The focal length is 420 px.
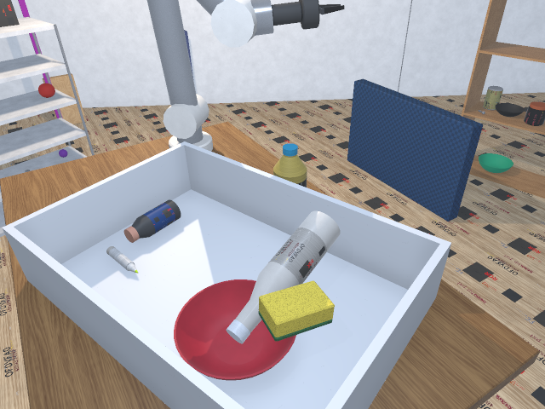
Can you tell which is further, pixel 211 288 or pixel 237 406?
pixel 211 288

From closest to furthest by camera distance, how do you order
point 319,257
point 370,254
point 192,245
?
point 319,257
point 370,254
point 192,245

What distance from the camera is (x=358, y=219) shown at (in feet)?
2.323

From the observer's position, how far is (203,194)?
972 millimetres

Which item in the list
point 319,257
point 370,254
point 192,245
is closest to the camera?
point 319,257

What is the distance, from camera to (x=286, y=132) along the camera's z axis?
2823mm

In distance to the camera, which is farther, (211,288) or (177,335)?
(211,288)

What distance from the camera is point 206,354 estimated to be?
1.990ft

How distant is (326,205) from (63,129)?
5.898 ft

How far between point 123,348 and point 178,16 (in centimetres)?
75.0

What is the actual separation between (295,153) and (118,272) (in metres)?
0.398

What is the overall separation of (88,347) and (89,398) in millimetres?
88

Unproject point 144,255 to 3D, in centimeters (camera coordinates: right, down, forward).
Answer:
(-24.7, 9.7, 79.9)

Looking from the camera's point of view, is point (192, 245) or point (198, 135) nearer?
point (192, 245)

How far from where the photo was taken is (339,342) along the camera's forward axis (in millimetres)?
625

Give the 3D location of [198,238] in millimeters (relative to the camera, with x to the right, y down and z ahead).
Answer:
(-149, 68, 839)

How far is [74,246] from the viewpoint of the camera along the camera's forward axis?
793 mm

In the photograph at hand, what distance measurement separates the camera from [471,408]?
551 mm

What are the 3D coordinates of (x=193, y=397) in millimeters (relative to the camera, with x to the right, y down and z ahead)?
(-89, 217, 467)

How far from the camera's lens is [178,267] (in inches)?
30.31

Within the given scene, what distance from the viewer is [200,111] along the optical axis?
1094 mm

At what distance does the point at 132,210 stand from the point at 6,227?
9.41 inches

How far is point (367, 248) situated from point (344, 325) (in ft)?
0.475
